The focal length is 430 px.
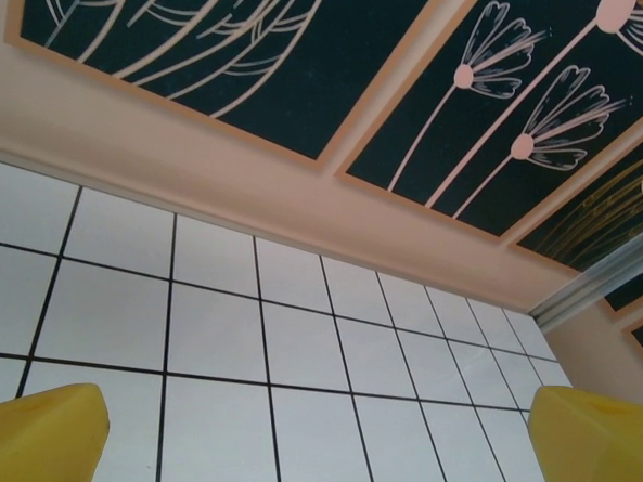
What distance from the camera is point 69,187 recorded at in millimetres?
432

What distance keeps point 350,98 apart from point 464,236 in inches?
12.48

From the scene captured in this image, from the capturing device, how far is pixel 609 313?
0.792m

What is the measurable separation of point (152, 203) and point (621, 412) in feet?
1.577

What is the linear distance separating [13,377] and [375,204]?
44.0 cm

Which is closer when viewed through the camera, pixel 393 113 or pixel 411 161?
pixel 393 113

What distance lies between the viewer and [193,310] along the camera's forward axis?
417 millimetres

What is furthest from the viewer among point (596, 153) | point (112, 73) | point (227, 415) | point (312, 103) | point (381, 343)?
point (596, 153)

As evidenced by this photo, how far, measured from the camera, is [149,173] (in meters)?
0.487

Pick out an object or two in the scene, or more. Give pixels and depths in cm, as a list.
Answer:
- back wall (293, 52): 42.1 cm

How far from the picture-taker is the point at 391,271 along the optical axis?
67.2 cm

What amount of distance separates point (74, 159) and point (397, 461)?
465mm

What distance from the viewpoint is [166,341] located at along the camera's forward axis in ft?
1.242

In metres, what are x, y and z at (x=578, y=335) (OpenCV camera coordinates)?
(0.495, 0.182, 0.826)

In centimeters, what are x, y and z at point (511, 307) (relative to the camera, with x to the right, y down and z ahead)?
(37.0, 12.9, 83.9)

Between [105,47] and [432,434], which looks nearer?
[105,47]

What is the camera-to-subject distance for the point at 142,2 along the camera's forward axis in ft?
1.205

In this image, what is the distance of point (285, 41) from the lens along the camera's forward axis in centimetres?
41.2
